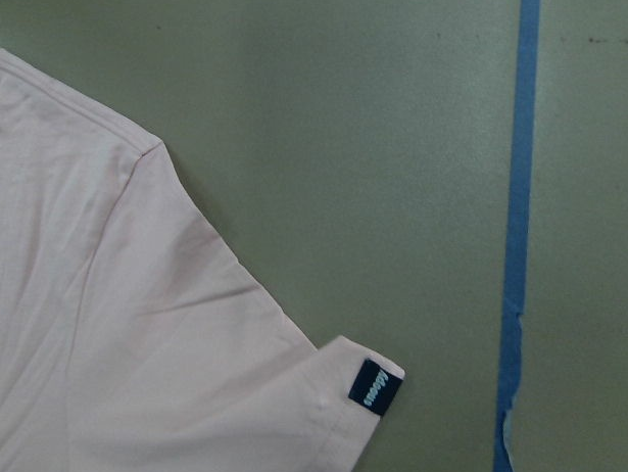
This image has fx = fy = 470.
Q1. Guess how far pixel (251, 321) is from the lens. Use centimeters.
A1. roughly 24.2 centimeters

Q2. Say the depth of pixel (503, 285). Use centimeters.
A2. roughly 22.9 centimeters

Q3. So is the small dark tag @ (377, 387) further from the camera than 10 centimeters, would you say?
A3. yes

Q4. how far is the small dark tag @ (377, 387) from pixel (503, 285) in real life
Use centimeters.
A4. roughly 7.8 centimeters

